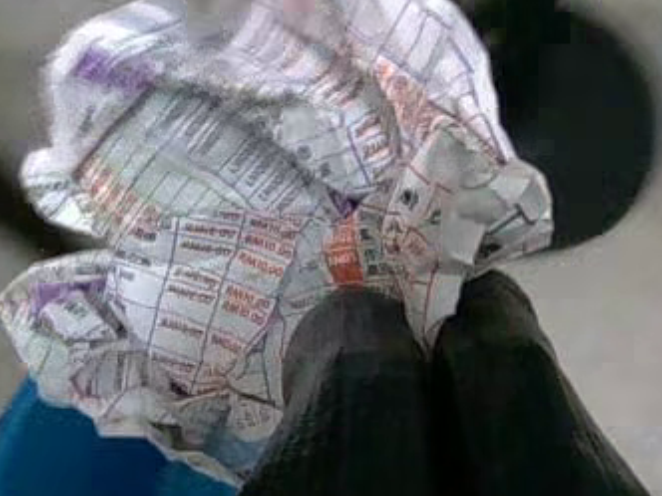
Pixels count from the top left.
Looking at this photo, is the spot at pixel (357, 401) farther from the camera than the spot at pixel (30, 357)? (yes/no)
no
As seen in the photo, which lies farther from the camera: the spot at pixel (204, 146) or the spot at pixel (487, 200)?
the spot at pixel (204, 146)
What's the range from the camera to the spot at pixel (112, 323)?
11.8 cm
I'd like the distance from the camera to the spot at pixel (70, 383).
11.7 cm
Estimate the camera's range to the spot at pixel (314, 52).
10.9 cm
